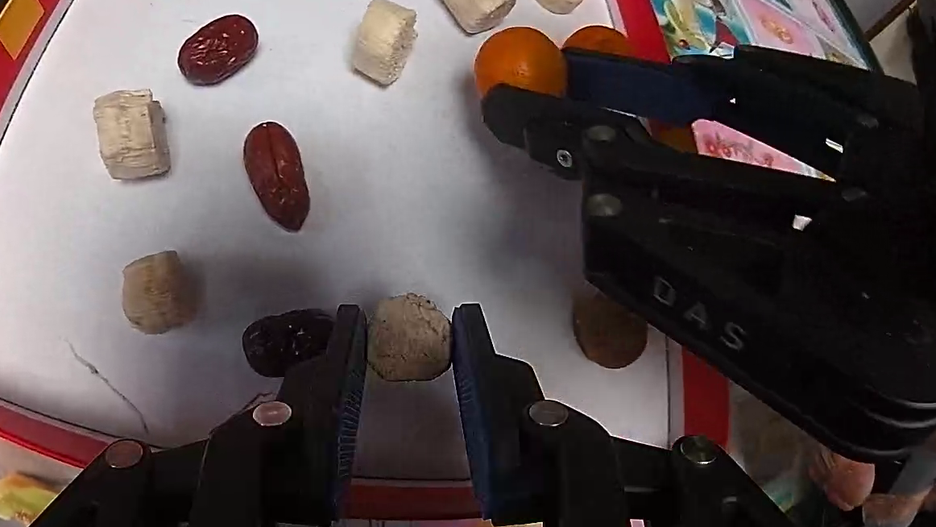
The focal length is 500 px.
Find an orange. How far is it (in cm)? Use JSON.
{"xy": [523, 58], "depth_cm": 14.5}
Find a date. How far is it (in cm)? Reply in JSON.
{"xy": [273, 163], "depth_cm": 13.6}
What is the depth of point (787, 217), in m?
0.076
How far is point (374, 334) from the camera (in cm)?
12.6
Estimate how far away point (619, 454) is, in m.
0.069
